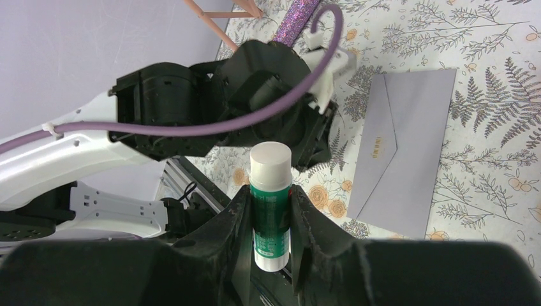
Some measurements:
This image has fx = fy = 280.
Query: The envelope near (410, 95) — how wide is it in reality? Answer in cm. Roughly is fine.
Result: 11 centimeters
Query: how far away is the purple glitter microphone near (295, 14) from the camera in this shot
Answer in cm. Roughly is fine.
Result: 51 centimeters
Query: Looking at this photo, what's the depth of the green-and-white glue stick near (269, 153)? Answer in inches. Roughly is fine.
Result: 5 inches
